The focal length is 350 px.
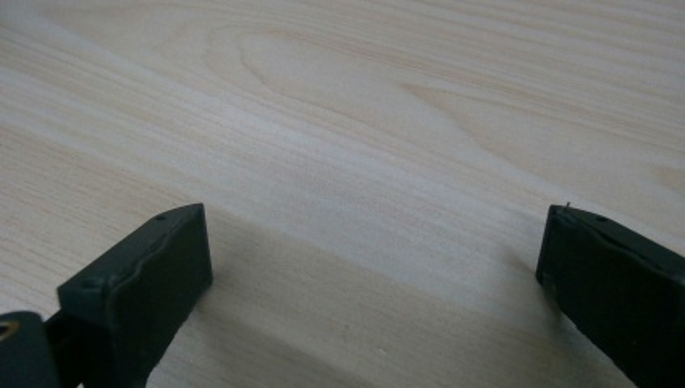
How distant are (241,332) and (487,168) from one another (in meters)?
0.090

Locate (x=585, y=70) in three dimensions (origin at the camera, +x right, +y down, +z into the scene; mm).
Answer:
(95, -48, 136)

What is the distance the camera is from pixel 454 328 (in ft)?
0.304

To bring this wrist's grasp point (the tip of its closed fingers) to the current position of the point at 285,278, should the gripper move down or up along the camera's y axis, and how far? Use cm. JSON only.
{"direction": "down", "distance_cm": 1.7}

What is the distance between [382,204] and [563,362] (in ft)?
0.206

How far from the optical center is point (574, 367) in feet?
0.289

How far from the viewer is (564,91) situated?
5.15 inches

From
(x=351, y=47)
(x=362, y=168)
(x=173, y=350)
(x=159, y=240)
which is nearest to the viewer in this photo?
(x=159, y=240)

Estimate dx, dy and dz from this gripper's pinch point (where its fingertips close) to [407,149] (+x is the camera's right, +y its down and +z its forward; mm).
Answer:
(13, -21, 7)

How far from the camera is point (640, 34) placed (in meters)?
0.145

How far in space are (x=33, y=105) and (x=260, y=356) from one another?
0.125 meters

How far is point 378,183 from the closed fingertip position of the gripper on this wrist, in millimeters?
10

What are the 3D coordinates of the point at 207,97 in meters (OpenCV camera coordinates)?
(-0.050, -0.036, 0.130)

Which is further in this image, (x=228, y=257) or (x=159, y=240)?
(x=228, y=257)

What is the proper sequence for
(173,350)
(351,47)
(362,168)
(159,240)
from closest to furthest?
(159,240) → (173,350) → (362,168) → (351,47)

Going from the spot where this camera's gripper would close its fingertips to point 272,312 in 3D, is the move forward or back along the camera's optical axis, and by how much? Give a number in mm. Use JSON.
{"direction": "back", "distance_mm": 18}

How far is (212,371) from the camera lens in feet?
0.290

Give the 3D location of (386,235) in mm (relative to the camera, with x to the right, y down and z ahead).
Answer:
(13, 12, 105)

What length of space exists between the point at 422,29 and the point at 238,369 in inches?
5.54

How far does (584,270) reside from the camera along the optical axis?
0.071 meters

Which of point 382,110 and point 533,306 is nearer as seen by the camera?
point 533,306

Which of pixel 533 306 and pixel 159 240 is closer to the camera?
pixel 159 240

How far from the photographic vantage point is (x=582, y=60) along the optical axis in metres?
0.138

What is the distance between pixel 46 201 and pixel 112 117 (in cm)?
3.6

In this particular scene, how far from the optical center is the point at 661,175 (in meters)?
0.114

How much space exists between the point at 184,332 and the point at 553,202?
4.50 inches

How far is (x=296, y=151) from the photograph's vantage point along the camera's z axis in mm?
119
